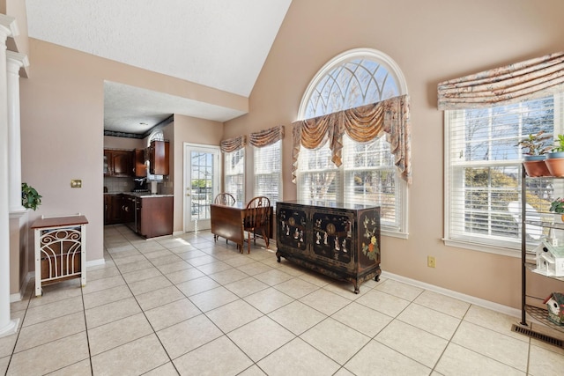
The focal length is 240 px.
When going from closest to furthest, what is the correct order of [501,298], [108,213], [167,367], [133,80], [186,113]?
[167,367] < [501,298] < [133,80] < [186,113] < [108,213]

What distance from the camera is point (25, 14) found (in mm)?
2842

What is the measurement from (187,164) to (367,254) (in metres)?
4.34

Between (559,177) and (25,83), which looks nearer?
(559,177)

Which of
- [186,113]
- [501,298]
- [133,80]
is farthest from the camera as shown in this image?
[186,113]

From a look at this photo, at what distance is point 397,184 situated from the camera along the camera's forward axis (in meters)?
2.87

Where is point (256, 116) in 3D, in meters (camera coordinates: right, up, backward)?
(-0.51, 1.46, -4.96)

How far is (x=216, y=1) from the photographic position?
351cm

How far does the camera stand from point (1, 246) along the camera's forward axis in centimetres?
192

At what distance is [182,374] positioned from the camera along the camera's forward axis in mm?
1511

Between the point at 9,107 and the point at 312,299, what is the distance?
3.62m

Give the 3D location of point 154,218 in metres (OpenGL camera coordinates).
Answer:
(-2.64, -0.64, -5.03)

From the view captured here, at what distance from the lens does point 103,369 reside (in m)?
1.55

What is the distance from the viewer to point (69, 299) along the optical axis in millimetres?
2494

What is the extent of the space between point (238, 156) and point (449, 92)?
4.18m

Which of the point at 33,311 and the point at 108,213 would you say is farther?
the point at 108,213

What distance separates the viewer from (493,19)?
221 cm

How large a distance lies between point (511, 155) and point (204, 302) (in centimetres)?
320

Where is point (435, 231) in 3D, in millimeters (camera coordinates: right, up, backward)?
(1652, -464, -2604)

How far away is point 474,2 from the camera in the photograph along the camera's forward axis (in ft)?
7.55

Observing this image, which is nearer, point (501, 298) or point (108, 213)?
point (501, 298)

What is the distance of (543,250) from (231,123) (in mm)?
5437

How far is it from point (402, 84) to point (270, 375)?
120 inches
